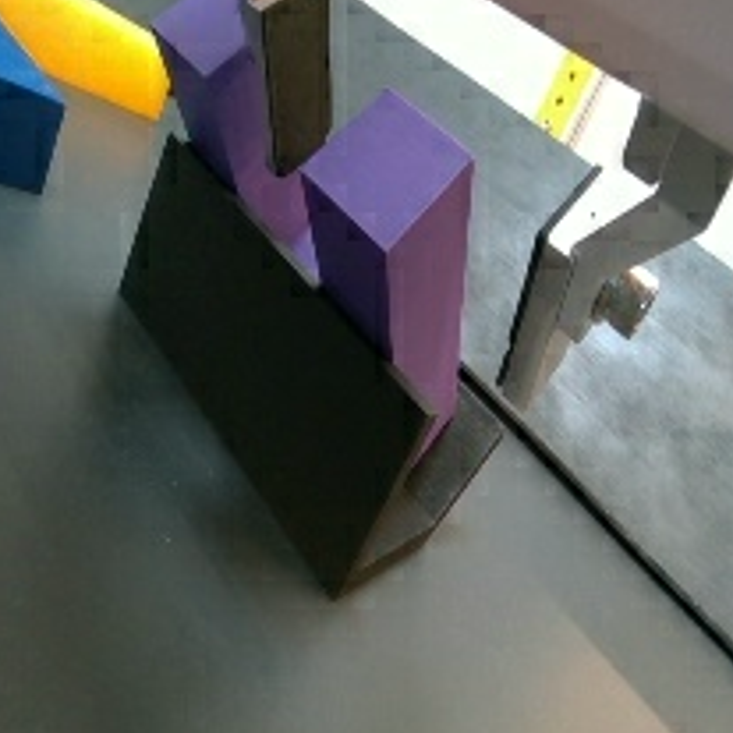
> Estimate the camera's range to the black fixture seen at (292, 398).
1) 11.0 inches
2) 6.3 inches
2) 6.3 inches
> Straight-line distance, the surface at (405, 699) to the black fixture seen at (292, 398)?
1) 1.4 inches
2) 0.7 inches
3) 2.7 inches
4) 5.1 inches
3) 2.7 inches
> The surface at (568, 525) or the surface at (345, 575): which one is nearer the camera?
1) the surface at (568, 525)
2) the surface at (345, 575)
2) the surface at (345, 575)
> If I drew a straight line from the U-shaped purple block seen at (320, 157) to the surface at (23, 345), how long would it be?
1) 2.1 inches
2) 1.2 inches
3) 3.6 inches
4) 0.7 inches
3) 3.6 inches
